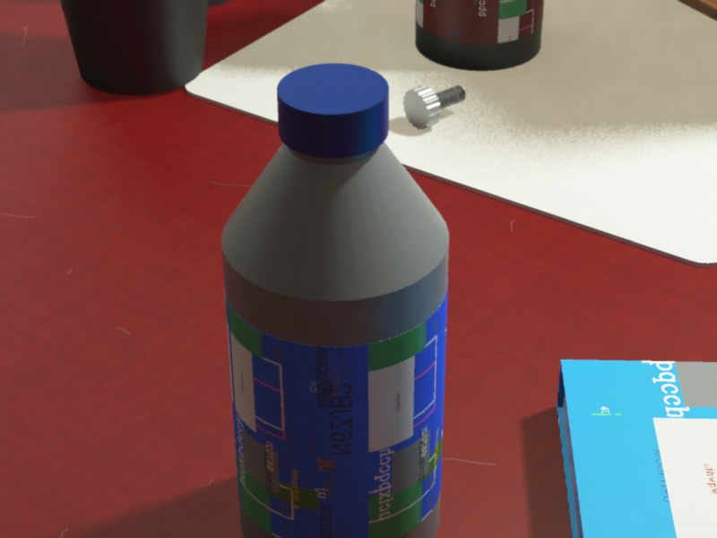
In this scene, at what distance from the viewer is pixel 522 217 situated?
0.634 metres

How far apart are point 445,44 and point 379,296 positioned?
36.5 centimetres

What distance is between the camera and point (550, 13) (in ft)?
2.632

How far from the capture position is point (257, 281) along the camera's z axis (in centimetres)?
40.4

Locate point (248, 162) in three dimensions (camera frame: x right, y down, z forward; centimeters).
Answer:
(-5.0, -4.8, 67.4)

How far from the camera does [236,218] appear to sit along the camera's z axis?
0.419 metres

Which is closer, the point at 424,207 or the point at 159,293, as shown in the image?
the point at 424,207

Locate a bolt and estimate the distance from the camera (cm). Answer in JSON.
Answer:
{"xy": [429, 104], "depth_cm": 68.4}

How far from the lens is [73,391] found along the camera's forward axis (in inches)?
21.16

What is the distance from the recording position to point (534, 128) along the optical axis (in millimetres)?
695

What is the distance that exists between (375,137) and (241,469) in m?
0.120

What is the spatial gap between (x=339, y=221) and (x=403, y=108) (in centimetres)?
30.8

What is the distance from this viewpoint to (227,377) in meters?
0.544

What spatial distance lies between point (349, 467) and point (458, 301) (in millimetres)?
164

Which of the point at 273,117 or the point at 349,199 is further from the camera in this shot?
the point at 273,117

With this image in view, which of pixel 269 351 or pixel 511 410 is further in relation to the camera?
pixel 511 410

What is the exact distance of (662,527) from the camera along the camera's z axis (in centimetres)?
44.8

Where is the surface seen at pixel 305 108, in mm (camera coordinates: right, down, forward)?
(-14, -42, 389)
